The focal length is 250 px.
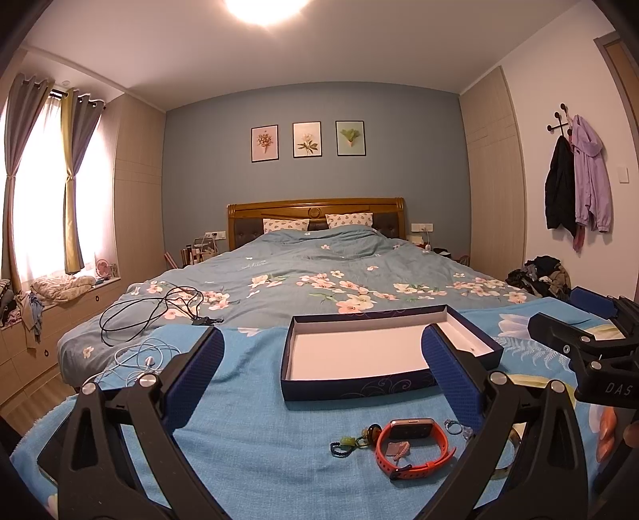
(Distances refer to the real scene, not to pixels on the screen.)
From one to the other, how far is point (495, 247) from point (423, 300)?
74.08 inches

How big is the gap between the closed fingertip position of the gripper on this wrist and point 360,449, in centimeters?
15.1

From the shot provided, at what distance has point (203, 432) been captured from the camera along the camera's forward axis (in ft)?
0.596

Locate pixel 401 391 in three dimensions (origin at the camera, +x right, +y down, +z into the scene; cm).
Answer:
(9.4, 15.8, 25.2)

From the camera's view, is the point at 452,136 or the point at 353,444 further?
the point at 452,136

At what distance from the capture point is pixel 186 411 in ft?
0.206

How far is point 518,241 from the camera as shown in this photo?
1.639m

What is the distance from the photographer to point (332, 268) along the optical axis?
3.708ft

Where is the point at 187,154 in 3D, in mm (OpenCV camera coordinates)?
(-1560, -1199, 2361)

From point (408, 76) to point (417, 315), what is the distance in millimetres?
2663

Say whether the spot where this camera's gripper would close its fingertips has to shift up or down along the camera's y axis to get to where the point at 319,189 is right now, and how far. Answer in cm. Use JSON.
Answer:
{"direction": "up", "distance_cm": 72.4}

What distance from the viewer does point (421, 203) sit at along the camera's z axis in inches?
95.18

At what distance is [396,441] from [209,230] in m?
2.719

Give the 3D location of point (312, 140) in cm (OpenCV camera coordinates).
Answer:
(-10.1, -120.3, 233.0)

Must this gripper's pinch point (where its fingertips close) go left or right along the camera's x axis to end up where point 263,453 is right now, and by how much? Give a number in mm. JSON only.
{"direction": "left", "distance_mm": 54}

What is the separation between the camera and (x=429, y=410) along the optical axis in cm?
21.3

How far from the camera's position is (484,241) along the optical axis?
7.191 ft

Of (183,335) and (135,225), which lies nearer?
(183,335)

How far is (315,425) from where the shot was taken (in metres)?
0.211

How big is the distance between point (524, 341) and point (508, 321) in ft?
0.283

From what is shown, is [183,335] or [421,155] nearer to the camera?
[183,335]

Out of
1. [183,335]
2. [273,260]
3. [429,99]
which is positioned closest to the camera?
[183,335]

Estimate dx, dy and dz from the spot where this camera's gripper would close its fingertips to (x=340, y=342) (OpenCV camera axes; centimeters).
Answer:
(3.0, 10.2, 25.5)

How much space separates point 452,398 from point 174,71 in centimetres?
270.6

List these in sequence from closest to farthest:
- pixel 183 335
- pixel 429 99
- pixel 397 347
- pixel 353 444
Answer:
1. pixel 353 444
2. pixel 397 347
3. pixel 183 335
4. pixel 429 99

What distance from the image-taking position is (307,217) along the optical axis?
2352 millimetres

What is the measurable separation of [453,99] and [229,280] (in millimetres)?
3039
